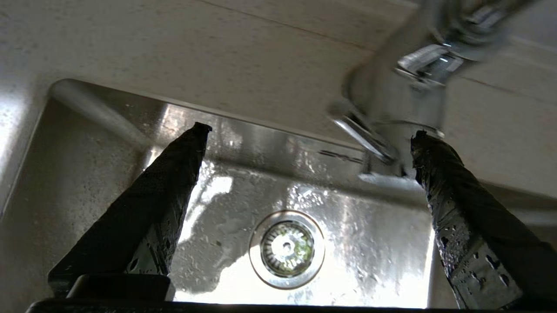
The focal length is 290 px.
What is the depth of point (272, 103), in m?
0.260
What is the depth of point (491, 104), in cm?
26.5
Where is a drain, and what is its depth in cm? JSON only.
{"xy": [287, 250], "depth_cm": 44.7}
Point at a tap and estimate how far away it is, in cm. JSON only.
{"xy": [453, 34], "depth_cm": 14.2}
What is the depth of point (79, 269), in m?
0.068
